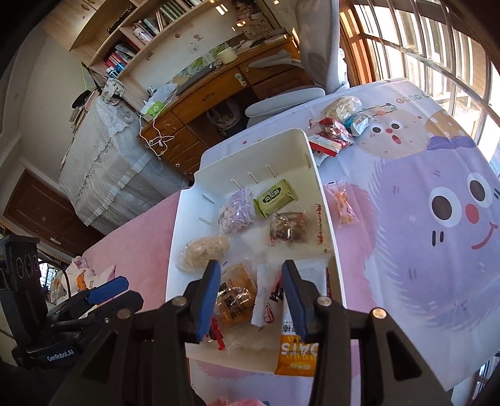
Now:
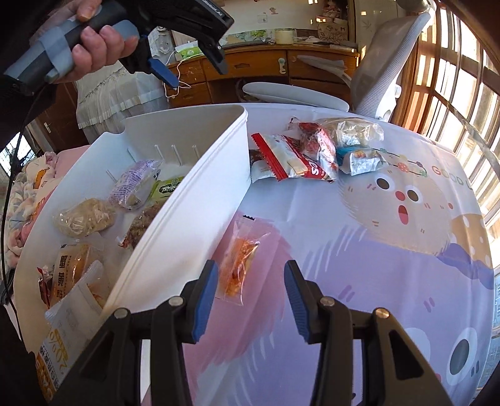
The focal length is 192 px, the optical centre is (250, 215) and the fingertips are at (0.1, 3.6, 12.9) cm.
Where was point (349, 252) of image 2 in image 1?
[384, 172]
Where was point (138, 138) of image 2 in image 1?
[209, 183]
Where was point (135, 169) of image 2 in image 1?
[238, 197]
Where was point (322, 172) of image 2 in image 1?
[346, 142]
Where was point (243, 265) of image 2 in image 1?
[347, 203]
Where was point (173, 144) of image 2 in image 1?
[248, 172]
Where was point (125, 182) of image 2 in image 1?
[237, 209]
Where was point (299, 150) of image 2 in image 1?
[329, 137]
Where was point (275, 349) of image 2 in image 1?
[386, 231]
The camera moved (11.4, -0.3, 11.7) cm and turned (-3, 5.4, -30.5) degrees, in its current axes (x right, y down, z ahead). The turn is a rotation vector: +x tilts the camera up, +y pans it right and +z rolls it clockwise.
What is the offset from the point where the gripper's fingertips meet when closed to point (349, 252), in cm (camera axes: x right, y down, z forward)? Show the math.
Same point in image 1: (384, 172)
Lens distortion: too large to triangulate
Estimated depth ~ 15.0 cm
Right of the camera ~ 8.7 cm
Down from the camera ~ 3.3 cm
From the fingertips = (right, down, depth) - fingertips = (8.7, 3.3, 15.0) - (0.1, 3.6, 12.9) = (8.6, -0.3, 2.1) cm
Between the fingers? no
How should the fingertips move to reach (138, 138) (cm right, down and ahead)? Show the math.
Same point in image 1: (209, 183)
Lens distortion: too large to triangulate
Estimated depth ~ 24.3 cm
Right of the camera ~ -17.5 cm
Down from the camera ~ -12.0 cm
From the fingertips = (right, down, depth) - fingertips = (-17.5, -12.0, 24.3) - (0.1, 3.6, 12.9) = (-17.6, -15.6, 11.4) cm
Between the fingers? no
